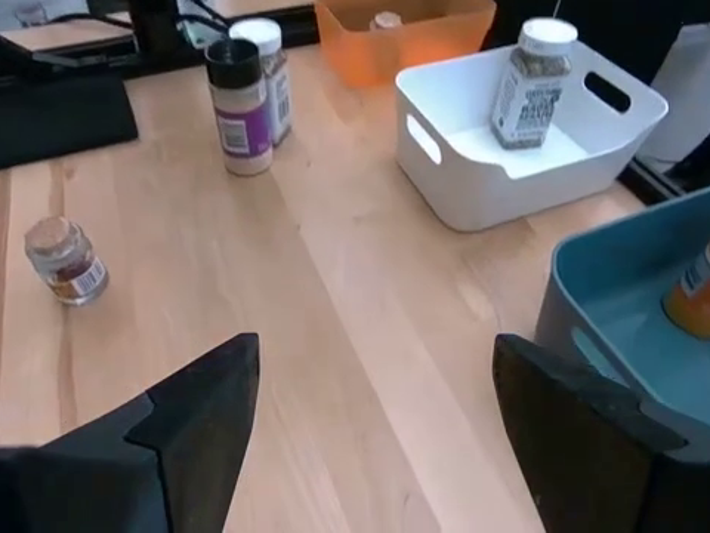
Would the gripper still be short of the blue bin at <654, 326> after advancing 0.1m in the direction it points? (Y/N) Y
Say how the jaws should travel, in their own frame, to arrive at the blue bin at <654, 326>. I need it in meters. 0.222m to the right, then 0.104m down, then 0.213m forward
